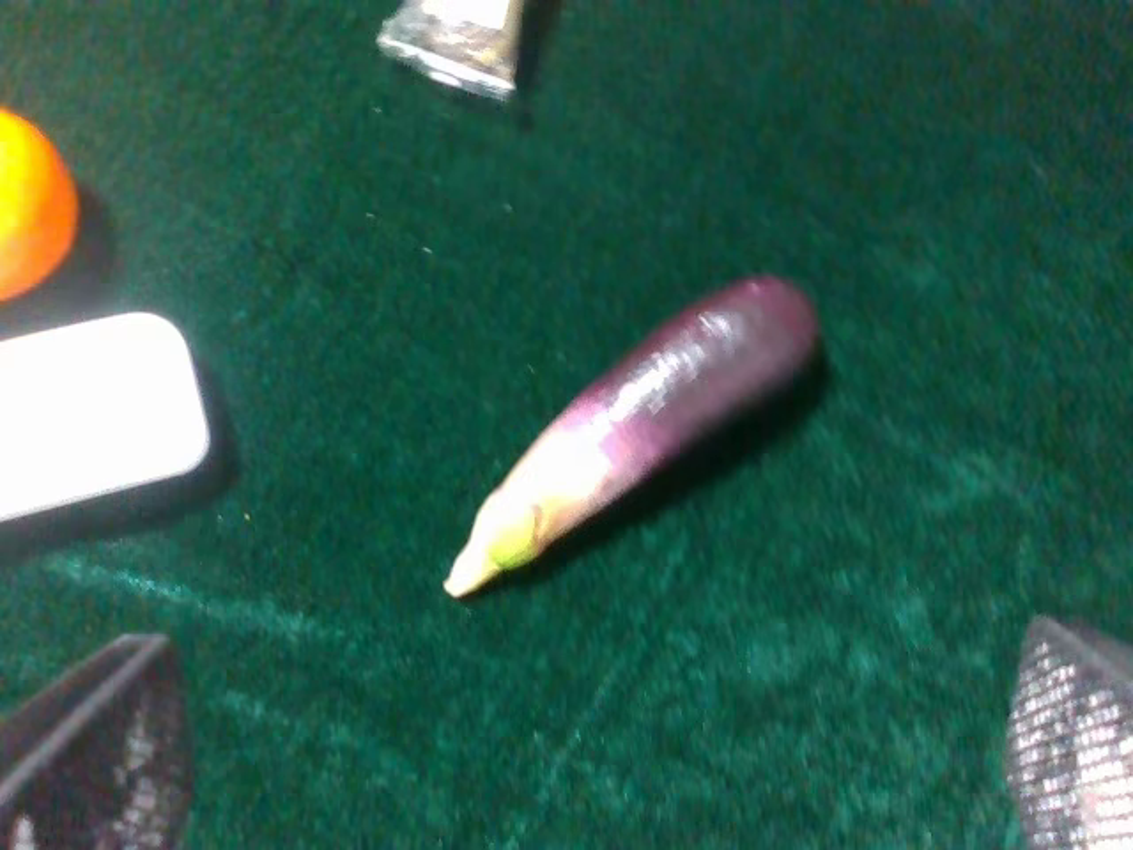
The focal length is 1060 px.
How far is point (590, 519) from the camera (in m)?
0.413
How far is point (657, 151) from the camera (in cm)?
44.4
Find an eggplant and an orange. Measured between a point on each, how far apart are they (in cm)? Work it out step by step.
Eggplant: at (733, 349), depth ~ 38.7 cm
Orange: at (38, 186), depth ~ 38.8 cm
Offset in the image plane ~ 25.8 cm
Depth offset = 38.8 - 38.7 = 0.1 cm
Straight-line distance = sqrt(offset in the image plane**2 + depth offset**2) = sqrt(25.8**2 + 0.1**2) = 25.8 cm
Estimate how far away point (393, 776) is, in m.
0.392
